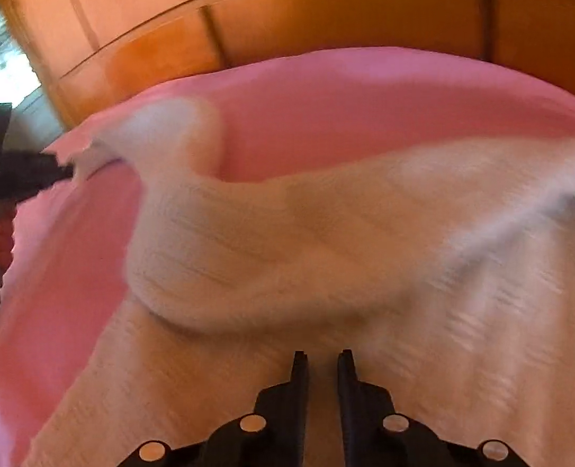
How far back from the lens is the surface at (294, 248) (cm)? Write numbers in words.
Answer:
fourteen centimetres
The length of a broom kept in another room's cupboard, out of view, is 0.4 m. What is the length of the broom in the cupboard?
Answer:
The broom is 0.4 m long.
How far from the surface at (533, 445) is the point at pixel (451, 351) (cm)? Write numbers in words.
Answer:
five centimetres
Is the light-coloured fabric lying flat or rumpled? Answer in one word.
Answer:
Rumpled
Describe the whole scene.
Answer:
A pale beige or whitish piece of fabric is spread over a pink cover, with a loose fold across the middle and a part at the upper left being raised. A dark gripper with two fingers is at the bottom edge, and another dark tool is at the left edge next to the raised fabric. Brown wooden panels run along the back.
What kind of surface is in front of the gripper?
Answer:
It is a soft surface covered with pink fabric, like a bed.
